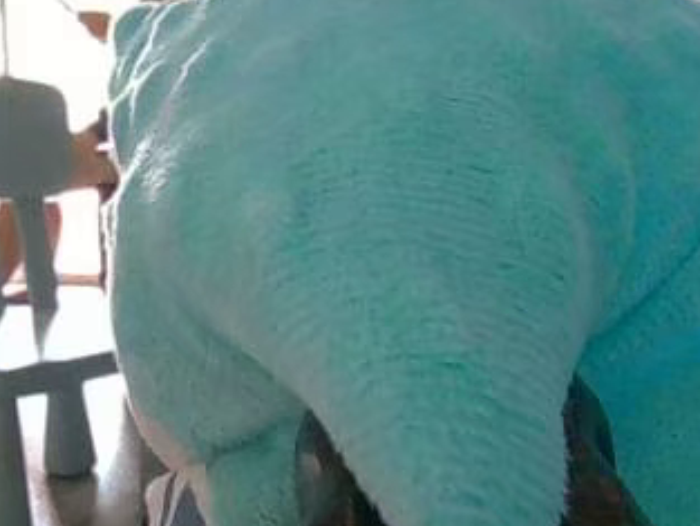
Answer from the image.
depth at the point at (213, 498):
11 cm
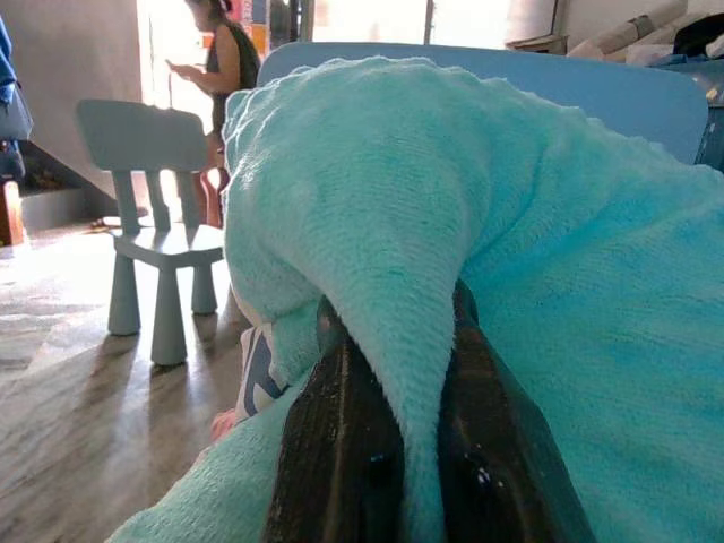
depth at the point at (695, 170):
15 cm
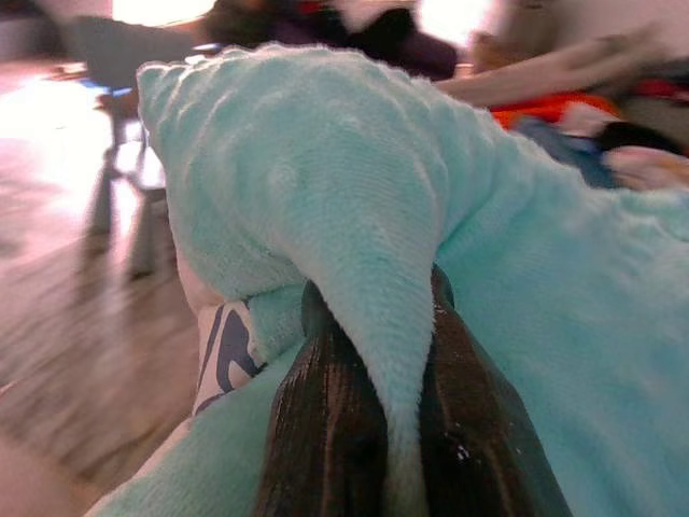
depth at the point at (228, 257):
12 cm
